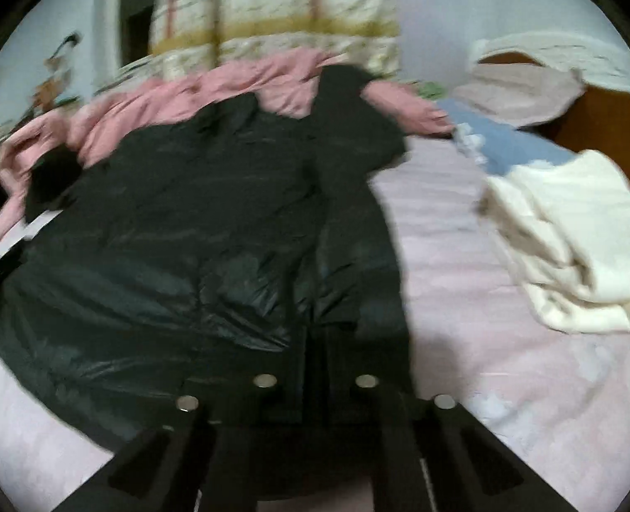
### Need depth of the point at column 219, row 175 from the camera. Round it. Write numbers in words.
Twenty-nine centimetres.

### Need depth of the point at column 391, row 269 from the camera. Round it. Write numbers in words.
Seventeen centimetres.

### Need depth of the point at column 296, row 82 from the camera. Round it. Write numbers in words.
Fifty-seven centimetres.

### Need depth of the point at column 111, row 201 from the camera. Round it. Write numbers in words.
Twenty-six centimetres.

